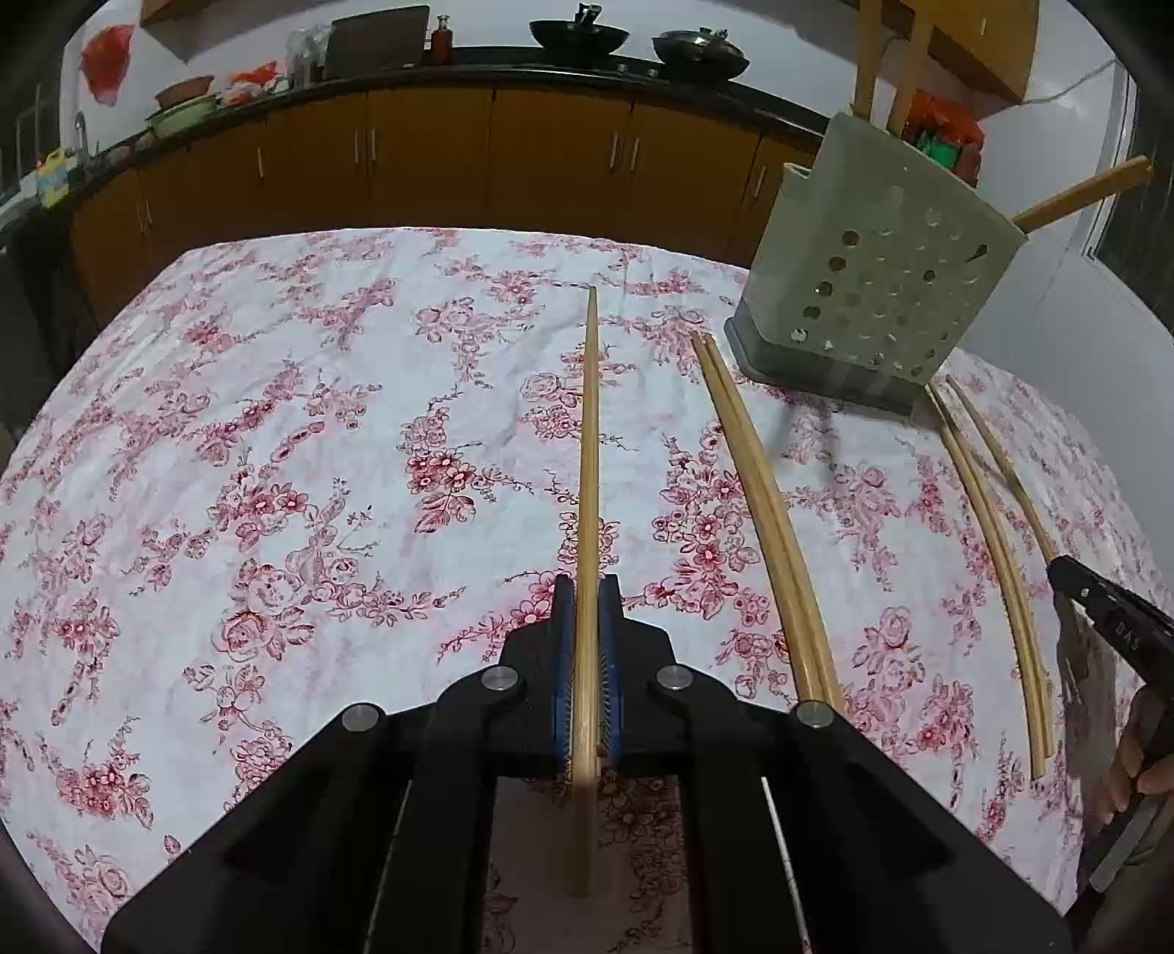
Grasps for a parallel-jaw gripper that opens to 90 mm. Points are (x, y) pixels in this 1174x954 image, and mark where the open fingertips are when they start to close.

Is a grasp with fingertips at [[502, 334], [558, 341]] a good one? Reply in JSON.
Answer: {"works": false, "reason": "misses"}

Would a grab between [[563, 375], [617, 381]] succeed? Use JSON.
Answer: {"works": true}

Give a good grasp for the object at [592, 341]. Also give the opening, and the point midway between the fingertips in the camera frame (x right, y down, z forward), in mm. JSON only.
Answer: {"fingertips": [[558, 374], [621, 382]], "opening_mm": 27, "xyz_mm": [2, -42, 193]}

